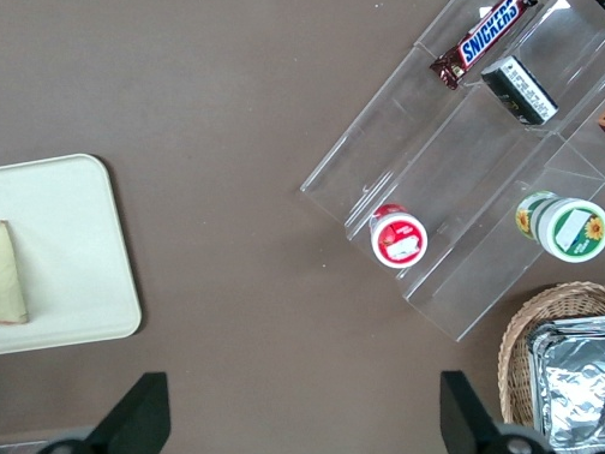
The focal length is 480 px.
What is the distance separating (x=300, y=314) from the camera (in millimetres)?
656

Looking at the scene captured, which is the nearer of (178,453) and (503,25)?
(503,25)

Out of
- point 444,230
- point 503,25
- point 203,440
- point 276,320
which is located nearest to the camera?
point 503,25

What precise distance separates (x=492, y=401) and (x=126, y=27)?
713mm

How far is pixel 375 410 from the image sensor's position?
67.8 cm

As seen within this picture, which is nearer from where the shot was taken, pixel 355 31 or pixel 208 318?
pixel 355 31

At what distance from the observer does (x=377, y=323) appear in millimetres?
650

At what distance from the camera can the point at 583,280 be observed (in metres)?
0.605

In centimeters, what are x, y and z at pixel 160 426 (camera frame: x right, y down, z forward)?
(-4.0, 5.6, 14.0)

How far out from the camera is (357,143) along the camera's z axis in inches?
23.51

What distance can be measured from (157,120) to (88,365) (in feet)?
1.178

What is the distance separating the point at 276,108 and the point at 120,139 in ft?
0.671

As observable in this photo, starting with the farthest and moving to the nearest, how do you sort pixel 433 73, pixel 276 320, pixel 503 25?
1. pixel 276 320
2. pixel 433 73
3. pixel 503 25

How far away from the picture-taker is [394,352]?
0.657 m

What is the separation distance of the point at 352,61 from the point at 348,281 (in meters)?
0.284

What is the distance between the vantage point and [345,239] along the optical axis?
0.630 m

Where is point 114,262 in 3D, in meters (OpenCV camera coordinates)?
(-0.250, 0.047, 0.663)

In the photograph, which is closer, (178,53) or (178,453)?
(178,53)

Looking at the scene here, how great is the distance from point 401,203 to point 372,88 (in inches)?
5.91

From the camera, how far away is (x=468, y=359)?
659 mm

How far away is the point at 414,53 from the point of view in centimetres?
56.3

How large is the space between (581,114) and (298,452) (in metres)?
0.587

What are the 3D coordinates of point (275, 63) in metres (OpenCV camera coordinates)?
(-0.033, -0.203, 0.587)
